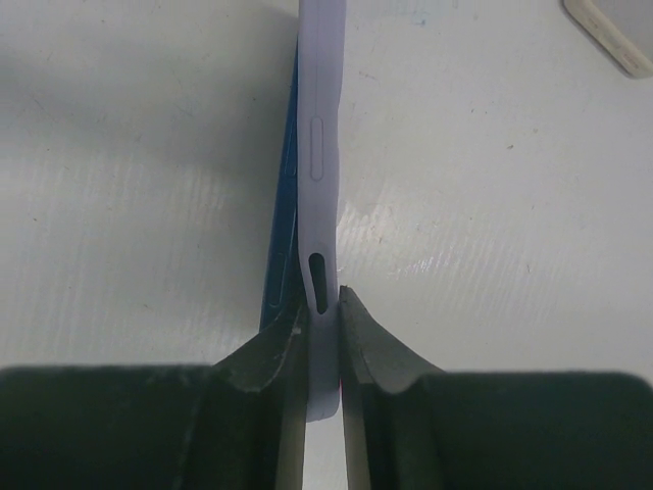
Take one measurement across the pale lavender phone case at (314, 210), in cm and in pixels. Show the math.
Real size ~ 1.2 cm
Opposite edges: (298, 210), (336, 210)
Size in the image = 336 - 298 = 38 px
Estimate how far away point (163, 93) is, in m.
0.173
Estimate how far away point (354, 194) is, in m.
0.198
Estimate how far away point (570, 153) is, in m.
0.218
